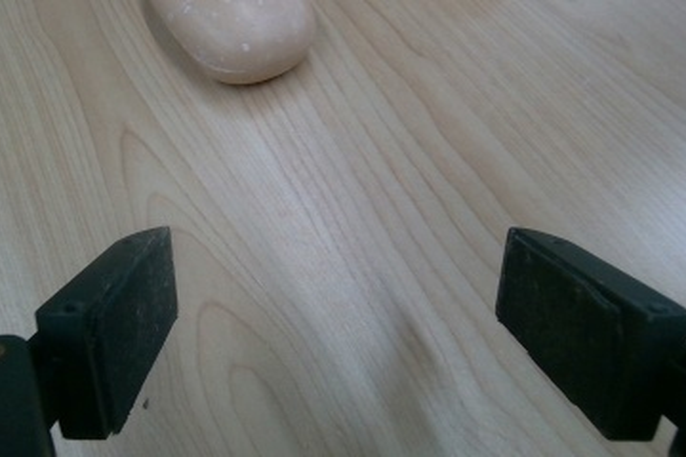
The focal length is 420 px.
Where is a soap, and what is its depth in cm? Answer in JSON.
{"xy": [244, 37], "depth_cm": 15.1}
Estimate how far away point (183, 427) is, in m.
0.117
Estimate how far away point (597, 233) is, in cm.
15.1
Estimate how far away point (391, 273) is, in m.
0.140
